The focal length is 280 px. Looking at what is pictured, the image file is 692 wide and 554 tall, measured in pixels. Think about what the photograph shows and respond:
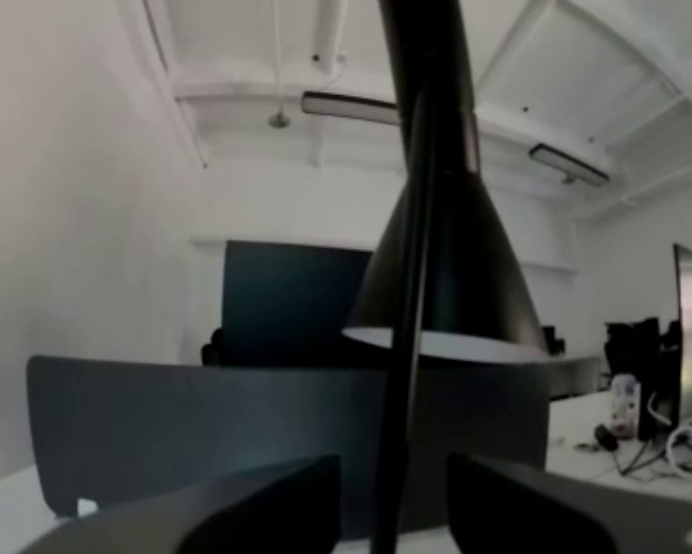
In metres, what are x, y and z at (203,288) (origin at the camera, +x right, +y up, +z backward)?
(-1.607, -0.095, -3.125)

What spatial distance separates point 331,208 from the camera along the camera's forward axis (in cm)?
355.4

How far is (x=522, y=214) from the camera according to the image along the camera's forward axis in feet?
12.402

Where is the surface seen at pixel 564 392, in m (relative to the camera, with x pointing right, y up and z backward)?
(3.114, -1.583, -3.152)

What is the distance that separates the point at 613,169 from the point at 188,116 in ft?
16.718

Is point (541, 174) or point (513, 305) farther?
point (541, 174)

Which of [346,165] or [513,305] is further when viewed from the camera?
[346,165]

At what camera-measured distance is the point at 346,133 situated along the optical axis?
3291 mm

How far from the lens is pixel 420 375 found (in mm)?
351

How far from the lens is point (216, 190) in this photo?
3432 millimetres

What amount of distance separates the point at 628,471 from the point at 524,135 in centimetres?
329.8

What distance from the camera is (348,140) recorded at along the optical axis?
11.189 ft

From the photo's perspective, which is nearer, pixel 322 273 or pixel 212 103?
pixel 322 273

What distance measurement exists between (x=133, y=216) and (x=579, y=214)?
17.376ft

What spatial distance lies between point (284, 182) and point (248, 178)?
0.448m

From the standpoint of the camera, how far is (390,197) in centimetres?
371.8

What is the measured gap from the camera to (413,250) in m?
0.111
